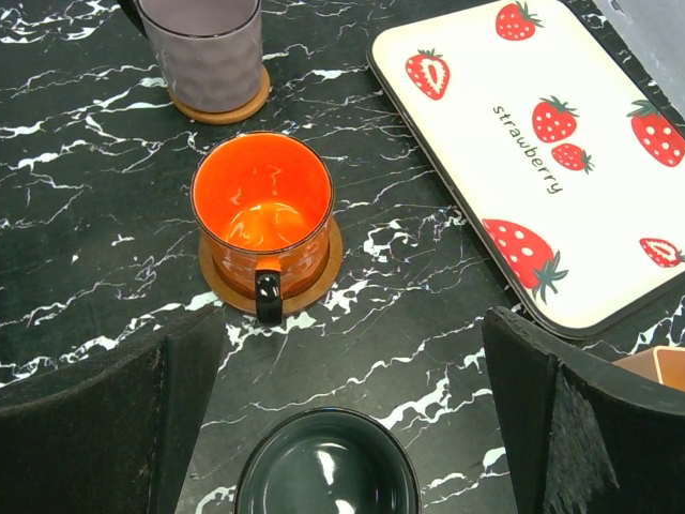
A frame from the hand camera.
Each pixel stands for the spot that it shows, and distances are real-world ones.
Euclidean distance the spot at (370,280) to the spot at (680,406) ... 31 centimeters
camera range to the spot at (319,414) ... 30 centimeters
farther object (the spot at (680,406) | the spot at (561,222)) ... the spot at (561,222)
spatial distance the spot at (134,471) to the spot at (328,407) ... 24 centimeters
closer to camera (the spot at (134,471) vs the spot at (328,407)) ... the spot at (134,471)
the spot at (600,470) depth from viewpoint ... 7 centimeters
the spot at (600,470) → the spot at (561,222) length ... 37 centimeters
depth at the spot at (370,280) ... 37 centimeters
